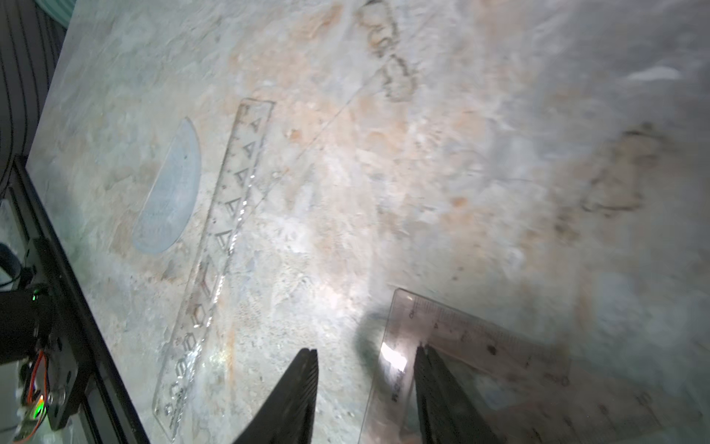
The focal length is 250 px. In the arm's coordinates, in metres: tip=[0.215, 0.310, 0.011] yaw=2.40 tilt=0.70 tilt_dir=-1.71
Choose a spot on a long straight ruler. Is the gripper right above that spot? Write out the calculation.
Long straight ruler: pixel (563, 404)
Where the gripper would land: (372, 351)
Gap right in the picture ≈ 0.064 m
Gap up in the picture ≈ -0.004 m
Picture right, in the arm's axes = (cos(yaw), sin(yaw)) = (cos(2.40), sin(2.40)) = (-0.737, 0.675)
Picture up, in the arm's axes = (-sin(yaw), cos(yaw)) = (-0.675, -0.737)
Move = gap right × picture right + gap up × picture up = 0.064 × (-0.737, 0.675) + (-0.004) × (-0.675, -0.737) = (-0.044, 0.046) m
New position = tip + move = (0.215, 0.310) + (-0.044, 0.046) = (0.171, 0.356) m
Distance to move = √((-0.044)² + 0.046²) = 0.064 m
Lined up (within 0.02 m)? 0.064 ≥ 0.02, so no
